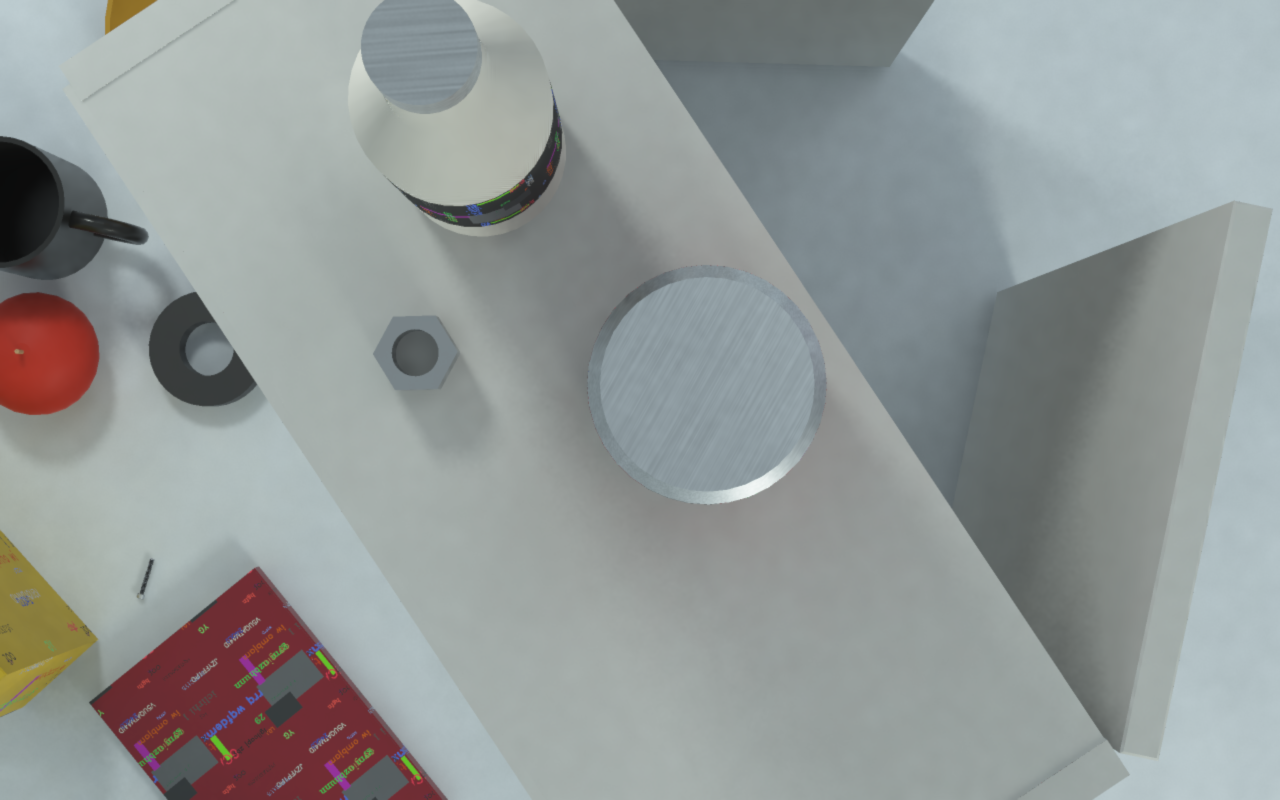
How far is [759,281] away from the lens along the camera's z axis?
28.73 inches

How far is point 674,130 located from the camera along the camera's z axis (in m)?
0.838

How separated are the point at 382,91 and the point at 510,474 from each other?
0.832ft

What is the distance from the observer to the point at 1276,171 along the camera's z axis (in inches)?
55.35

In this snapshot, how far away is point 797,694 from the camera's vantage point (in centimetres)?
83.5

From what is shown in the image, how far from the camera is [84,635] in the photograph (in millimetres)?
1383

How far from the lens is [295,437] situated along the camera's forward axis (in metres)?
0.837

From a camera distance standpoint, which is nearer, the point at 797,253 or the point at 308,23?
the point at 308,23

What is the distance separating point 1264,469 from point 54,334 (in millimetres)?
711

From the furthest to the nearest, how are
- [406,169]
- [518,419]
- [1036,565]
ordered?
[1036,565] → [518,419] → [406,169]

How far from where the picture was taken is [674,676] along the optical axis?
835 millimetres

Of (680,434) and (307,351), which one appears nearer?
(680,434)

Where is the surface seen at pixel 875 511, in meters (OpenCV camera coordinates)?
(0.083, 0.039, 0.836)

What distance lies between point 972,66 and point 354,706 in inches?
20.71

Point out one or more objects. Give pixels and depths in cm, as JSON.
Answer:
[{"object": "bottle", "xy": [458, 113], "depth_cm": 63.9}, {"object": "can", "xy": [706, 384], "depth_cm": 72.7}]

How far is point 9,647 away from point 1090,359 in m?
0.583

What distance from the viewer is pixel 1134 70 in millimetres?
1407

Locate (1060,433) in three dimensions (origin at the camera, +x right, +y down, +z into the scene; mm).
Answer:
(194, 15, 1089)
